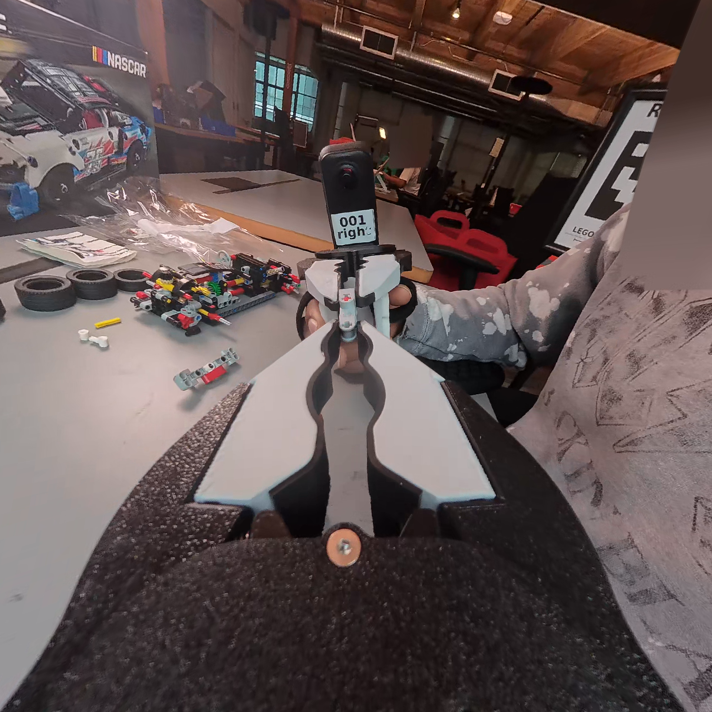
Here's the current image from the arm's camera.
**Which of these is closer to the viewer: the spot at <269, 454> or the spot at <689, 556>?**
the spot at <269, 454>

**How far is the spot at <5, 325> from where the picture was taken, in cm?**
28.2 cm

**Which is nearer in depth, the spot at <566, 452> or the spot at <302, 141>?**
the spot at <566, 452>

